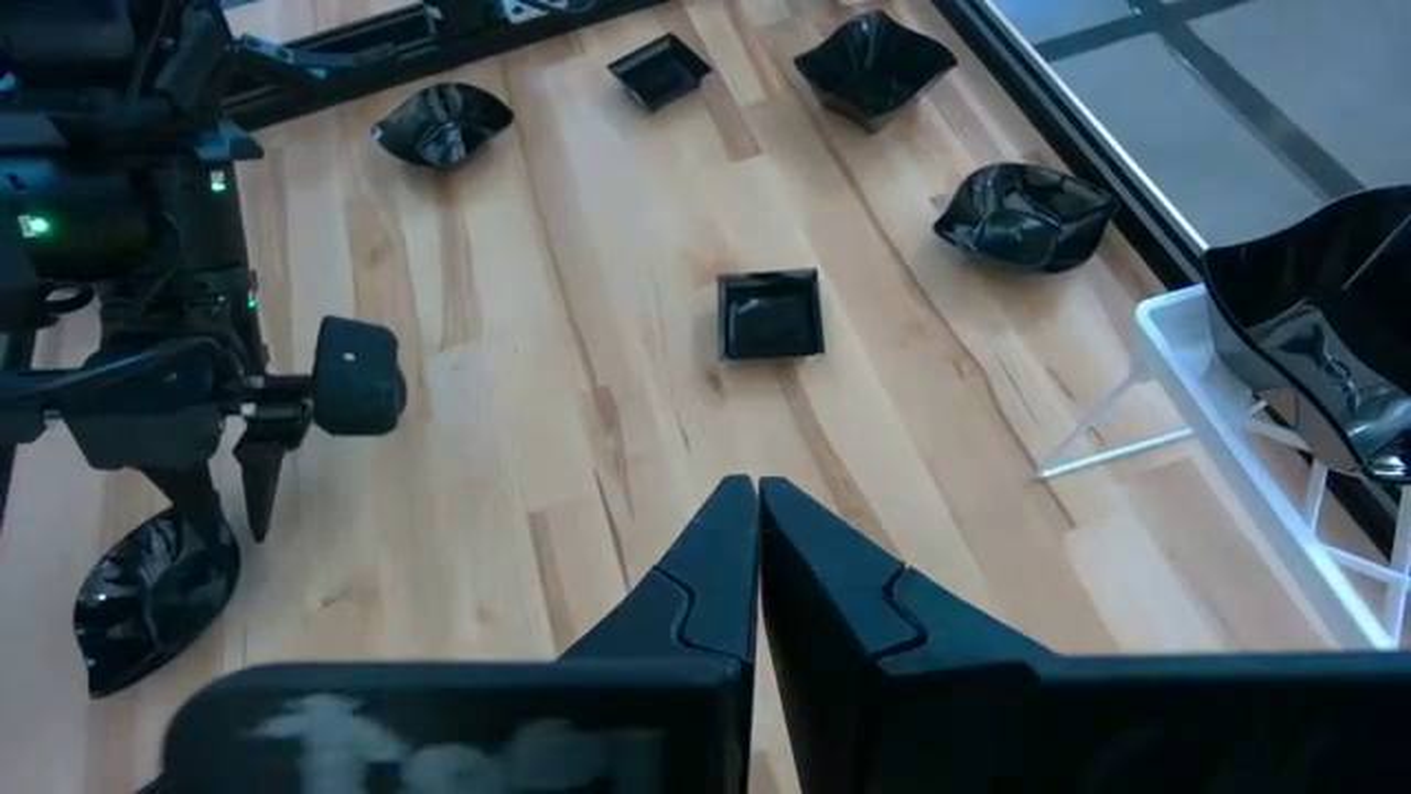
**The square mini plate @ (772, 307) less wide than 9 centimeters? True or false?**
True.

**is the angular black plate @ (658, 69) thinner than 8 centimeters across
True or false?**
True.

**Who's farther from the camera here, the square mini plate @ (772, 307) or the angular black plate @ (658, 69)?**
The angular black plate.

